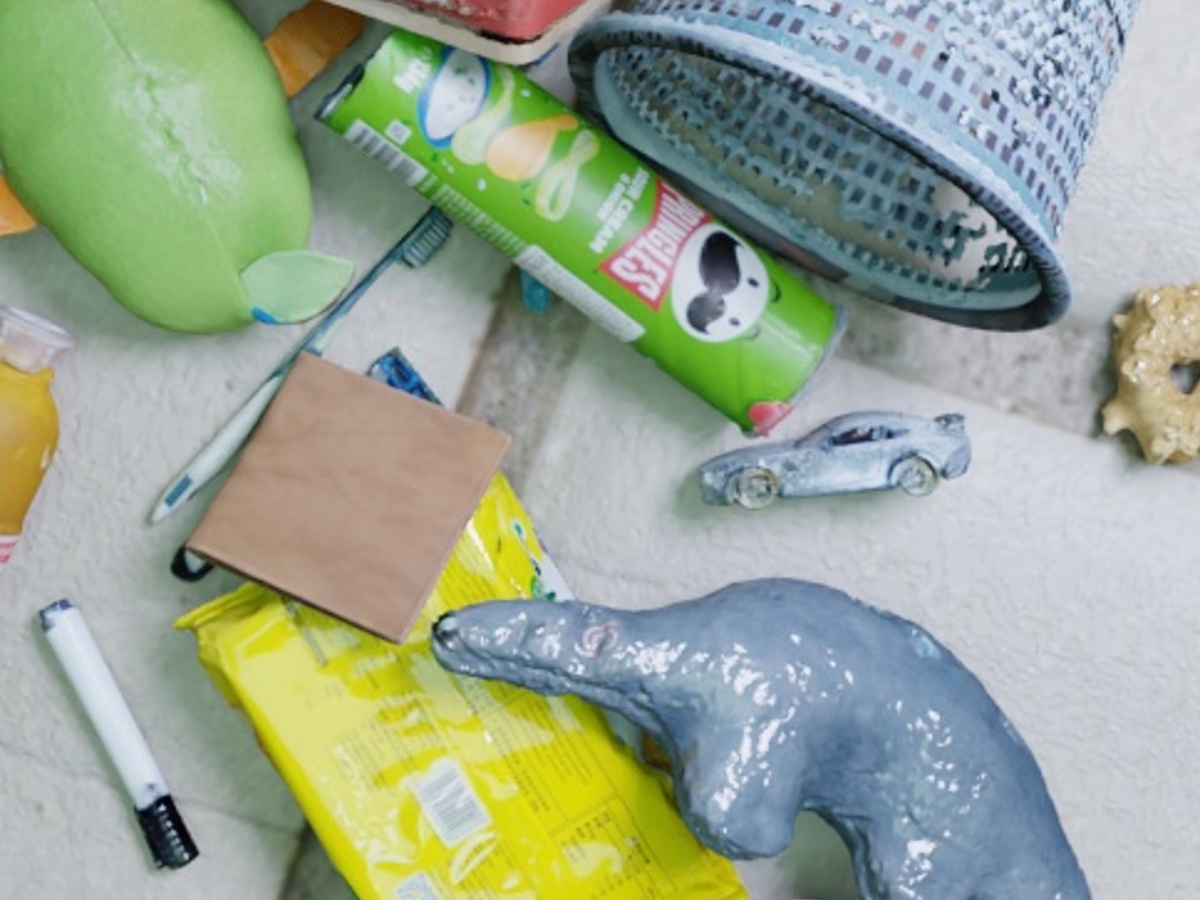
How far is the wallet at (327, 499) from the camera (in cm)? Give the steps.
Opposite edges: (403, 394), (292, 600)
True span across the view ~ 9.9 cm
Span in pixels = sqrt((403 - 292)**2 + (600 - 394)**2) = 234 px
Focal length ~ 2280 px
Distance from the camera = focal length * true span / span in pixels = 2280 * 9.9 / 234 = 96.5 cm
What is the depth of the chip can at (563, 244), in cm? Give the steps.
Opposite edges: (360, 58), (806, 386)
True span across the view ~ 23.6 cm
Span in pixels = sqrt((806 - 360)**2 + (386 - 58)**2) = 554 px
Distance from the camera = focal length * true span / span in pixels = 2280 * 23.6 / 554 = 97.1 cm
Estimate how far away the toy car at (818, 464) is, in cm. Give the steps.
Opposite edges: (698, 469), (970, 449)
True span across the view ~ 11.9 cm
Span in pixels = sqrt((970 - 698)**2 + (469 - 449)**2) = 273 px
Distance from the camera = focal length * true span / span in pixels = 2280 * 11.9 / 273 = 99.4 cm
